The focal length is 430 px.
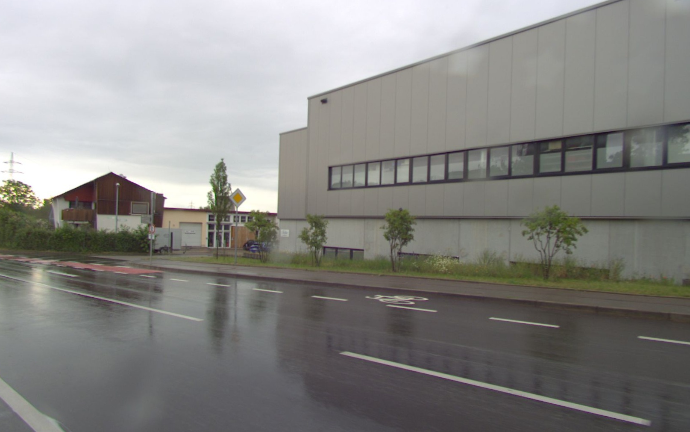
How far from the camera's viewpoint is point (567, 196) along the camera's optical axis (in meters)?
16.2

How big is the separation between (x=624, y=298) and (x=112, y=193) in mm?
49989

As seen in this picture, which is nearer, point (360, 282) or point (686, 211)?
point (360, 282)

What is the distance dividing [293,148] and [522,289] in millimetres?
28775

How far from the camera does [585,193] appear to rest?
1574 centimetres

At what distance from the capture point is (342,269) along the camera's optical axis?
16078mm

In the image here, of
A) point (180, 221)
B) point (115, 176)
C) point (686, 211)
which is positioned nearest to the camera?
point (686, 211)

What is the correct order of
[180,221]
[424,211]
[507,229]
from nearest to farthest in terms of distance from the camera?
[507,229] < [424,211] < [180,221]

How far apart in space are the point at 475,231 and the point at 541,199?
3.03 metres

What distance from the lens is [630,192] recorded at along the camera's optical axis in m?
14.8

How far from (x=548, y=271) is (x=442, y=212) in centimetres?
792

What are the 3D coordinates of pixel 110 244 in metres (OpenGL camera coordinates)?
(-21.28, -2.55, -37.53)

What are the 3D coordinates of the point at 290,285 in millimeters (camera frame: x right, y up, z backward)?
(-1550, -1915, -12049)

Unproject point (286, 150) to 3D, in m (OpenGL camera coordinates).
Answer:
(-5.13, 5.52, -36.99)

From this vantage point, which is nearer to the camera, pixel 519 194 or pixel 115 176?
pixel 519 194

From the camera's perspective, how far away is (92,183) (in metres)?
47.6

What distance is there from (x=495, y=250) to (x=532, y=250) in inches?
58.8

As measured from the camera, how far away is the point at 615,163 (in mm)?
15275

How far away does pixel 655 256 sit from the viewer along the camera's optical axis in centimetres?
1440

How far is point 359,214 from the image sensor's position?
23563mm

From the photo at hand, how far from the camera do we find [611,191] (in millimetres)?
15197

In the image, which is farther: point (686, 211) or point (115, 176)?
point (115, 176)

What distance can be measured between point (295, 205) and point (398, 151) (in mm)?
15909
